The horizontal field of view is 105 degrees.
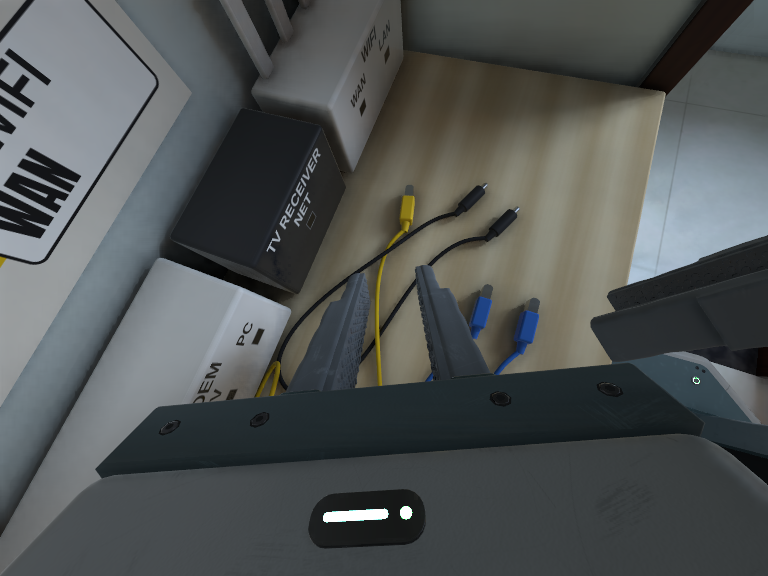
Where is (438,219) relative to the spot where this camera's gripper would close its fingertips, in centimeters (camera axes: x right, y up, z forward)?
(4.9, 6.7, 8.7)

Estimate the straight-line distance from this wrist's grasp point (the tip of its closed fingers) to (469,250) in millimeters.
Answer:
116

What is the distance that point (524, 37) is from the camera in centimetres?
31.9

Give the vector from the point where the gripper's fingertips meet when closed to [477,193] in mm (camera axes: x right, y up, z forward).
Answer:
(86, 91, 80)

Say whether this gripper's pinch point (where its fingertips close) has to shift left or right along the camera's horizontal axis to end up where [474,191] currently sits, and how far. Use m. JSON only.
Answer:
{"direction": "right", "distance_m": 0.084}

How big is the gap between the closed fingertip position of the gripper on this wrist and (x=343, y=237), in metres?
0.121

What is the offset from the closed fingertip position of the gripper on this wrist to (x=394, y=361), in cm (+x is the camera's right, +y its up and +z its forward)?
(0.4, -6.9, 6.0)

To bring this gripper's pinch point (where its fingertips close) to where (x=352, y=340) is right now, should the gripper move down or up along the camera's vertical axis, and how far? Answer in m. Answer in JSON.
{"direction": "down", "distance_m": 0.026}

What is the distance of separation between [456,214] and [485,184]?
0.043 meters

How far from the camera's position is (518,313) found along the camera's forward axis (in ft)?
0.874

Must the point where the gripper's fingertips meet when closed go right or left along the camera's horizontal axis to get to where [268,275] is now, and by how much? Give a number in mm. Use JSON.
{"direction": "left", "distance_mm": 98}

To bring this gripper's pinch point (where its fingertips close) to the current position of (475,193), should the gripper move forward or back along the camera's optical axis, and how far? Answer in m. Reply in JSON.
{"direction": "forward", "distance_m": 0.080}

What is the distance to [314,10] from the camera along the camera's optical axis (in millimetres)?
272

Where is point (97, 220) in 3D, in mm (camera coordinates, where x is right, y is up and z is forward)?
(-184, 43, 188)

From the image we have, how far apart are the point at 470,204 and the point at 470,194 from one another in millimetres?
10

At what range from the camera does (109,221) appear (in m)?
0.194

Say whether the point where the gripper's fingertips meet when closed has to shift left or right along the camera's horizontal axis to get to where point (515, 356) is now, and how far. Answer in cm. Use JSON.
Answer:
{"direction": "right", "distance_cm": 10.6}

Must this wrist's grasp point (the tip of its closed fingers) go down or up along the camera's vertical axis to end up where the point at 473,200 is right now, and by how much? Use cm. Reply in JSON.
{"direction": "up", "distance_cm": 8.4}

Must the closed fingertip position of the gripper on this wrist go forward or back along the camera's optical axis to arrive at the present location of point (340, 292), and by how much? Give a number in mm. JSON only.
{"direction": "forward", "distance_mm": 83}
